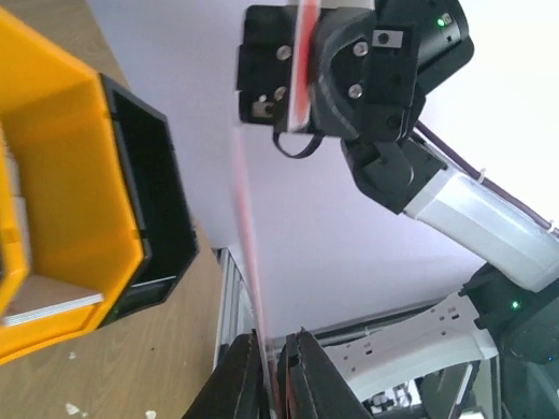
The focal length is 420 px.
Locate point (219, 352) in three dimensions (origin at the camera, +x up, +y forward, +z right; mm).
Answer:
(-206, 605, -86)

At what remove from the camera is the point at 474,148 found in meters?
0.662

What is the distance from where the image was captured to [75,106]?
0.290 m

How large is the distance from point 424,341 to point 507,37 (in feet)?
1.366

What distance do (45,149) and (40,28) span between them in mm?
168

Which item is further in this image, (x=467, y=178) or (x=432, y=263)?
(x=432, y=263)

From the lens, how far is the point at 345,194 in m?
0.717

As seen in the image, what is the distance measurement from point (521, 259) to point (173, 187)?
33.5 centimetres

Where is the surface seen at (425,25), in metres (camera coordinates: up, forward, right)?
(0.124, 0.282, 0.098)

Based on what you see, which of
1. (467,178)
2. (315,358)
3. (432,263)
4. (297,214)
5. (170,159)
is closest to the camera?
(315,358)

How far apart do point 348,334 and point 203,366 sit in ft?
1.428

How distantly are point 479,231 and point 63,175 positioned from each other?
0.341 metres

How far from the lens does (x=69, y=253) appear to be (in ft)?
0.929

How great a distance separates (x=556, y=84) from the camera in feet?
1.987

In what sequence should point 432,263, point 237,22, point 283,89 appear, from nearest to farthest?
point 283,89
point 237,22
point 432,263

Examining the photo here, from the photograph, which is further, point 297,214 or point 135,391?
point 297,214

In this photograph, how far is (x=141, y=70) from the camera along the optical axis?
58.0 centimetres

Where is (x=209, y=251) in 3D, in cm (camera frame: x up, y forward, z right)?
(-6.9, 69.0, -11.6)

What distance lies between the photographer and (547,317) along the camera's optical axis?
406mm

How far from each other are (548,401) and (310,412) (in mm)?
5594

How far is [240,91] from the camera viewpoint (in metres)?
0.248

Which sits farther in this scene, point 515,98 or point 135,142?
point 515,98

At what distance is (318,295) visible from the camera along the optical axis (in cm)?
85.9
